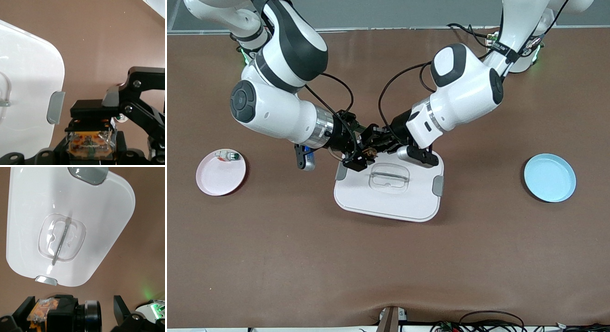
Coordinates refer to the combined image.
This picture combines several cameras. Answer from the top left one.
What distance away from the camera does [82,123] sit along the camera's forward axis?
0.134 metres

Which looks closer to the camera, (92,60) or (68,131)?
(68,131)

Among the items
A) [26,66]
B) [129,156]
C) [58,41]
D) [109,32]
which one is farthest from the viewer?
[109,32]

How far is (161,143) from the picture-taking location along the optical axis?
0.115 metres

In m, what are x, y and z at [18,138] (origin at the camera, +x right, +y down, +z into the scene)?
(-0.104, 0.092, 0.298)

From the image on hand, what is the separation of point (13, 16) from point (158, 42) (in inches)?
33.74

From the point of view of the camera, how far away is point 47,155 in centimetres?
11.9

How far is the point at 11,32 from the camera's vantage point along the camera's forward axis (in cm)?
27.7

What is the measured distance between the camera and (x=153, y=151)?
0.122 m

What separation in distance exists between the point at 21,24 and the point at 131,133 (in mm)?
719

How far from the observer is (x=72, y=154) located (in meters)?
0.127

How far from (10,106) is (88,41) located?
1.265 ft

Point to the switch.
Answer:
[91,143]

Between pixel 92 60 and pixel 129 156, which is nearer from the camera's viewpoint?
pixel 129 156

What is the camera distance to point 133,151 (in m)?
0.116

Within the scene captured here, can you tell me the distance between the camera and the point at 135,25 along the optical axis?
80.4 cm

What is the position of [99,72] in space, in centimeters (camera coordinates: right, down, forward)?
(6.4, -4.0, 65.2)

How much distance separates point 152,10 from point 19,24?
77.2cm
